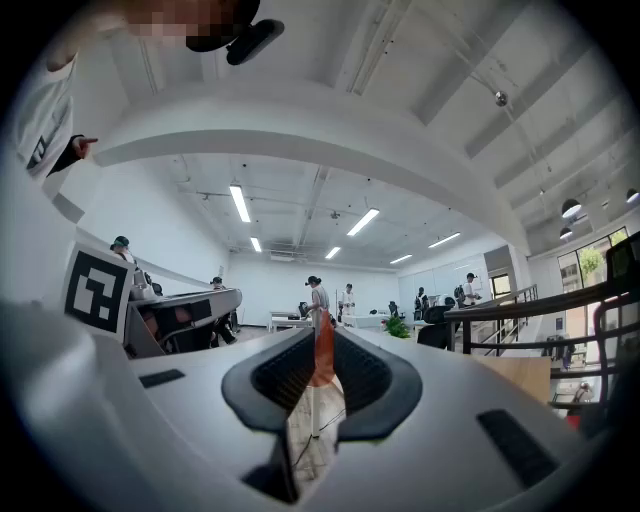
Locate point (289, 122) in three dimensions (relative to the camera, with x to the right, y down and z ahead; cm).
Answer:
(-26.1, -98.8, 90.9)

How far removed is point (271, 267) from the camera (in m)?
6.15

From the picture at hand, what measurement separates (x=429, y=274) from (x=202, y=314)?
673.1cm

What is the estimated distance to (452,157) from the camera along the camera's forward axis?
1643 mm

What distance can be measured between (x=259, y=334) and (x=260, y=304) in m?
1.47

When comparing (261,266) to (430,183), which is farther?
(261,266)

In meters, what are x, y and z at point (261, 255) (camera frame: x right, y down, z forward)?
(-2.682, 0.040, 6.188)

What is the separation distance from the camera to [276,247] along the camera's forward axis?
5.95 metres

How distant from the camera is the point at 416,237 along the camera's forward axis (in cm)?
557.1

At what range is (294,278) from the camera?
6227 mm

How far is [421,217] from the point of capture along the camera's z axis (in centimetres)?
431.7

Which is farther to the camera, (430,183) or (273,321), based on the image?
(273,321)

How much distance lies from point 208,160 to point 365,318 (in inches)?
196.25

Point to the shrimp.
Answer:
(323, 353)

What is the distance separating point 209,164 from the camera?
231.7cm

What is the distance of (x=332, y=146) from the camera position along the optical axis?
959 millimetres

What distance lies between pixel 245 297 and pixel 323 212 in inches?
177.78

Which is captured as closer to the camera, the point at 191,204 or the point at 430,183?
the point at 430,183
